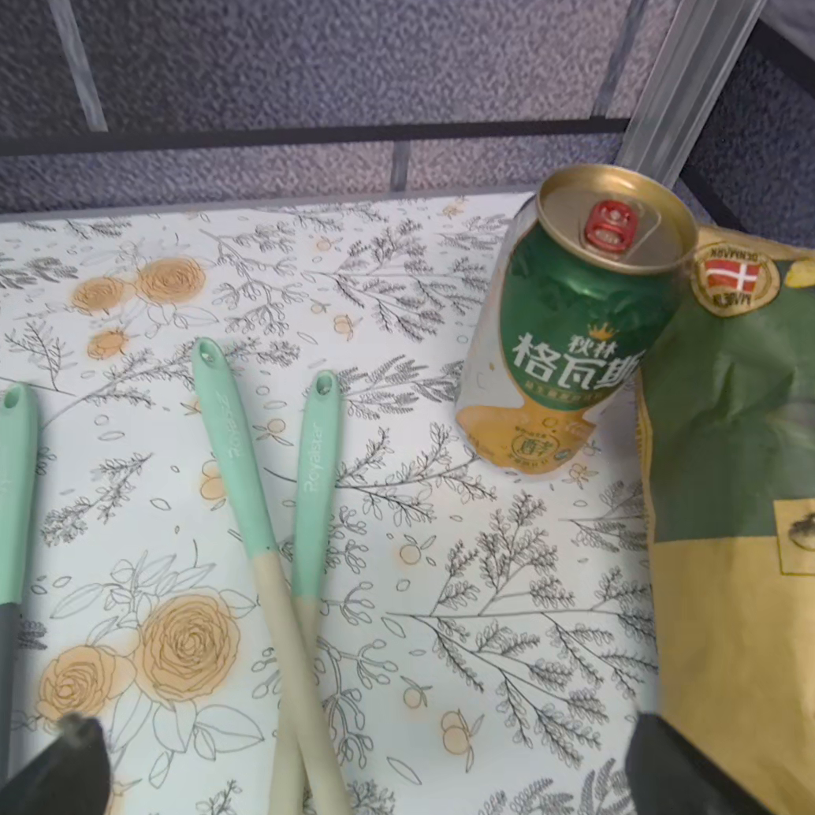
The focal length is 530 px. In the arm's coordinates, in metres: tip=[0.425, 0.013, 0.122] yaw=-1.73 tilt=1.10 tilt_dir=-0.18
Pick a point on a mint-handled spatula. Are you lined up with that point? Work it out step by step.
Mint-handled spatula: at (224, 417)
Where the gripper would land, going straight down: (348, 800)
Gap right in the picture ≈ -0.059 m
Gap up in the picture ≈ 0.132 m
Picture right, in the arm's axes = (cos(yaw), sin(yaw)) = (cos(-1.73), sin(-1.73)) = (-0.159, -0.987)
Picture up, in the arm's axes = (-sin(yaw), cos(yaw)) = (0.987, -0.159)
Move = gap right × picture right + gap up × picture up = -0.059 × (-0.159, -0.987) + 0.132 × (0.987, -0.159) = (0.140, 0.037) m
Target = tip + move = (0.425, 0.013) + (0.140, 0.037) = (0.565, 0.050) m
Length of the move = √(0.140² + 0.037²) = 0.145 m
Lined up (within 0.02 m)? 0.145 ≥ 0.02, so no
